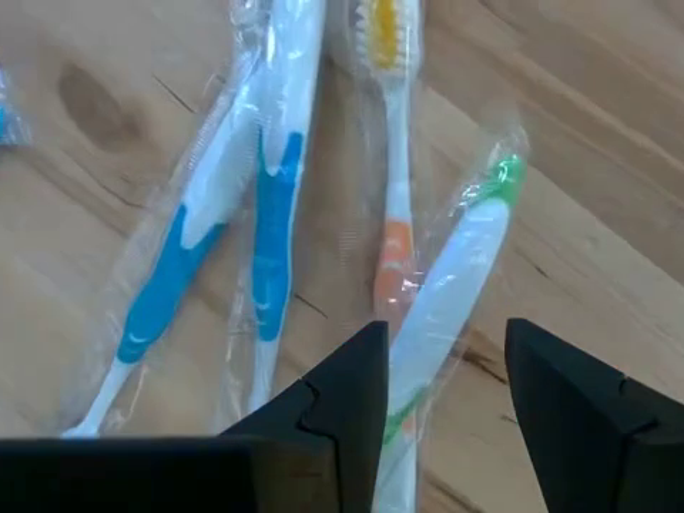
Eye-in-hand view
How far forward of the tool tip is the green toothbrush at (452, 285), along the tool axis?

0.020 m

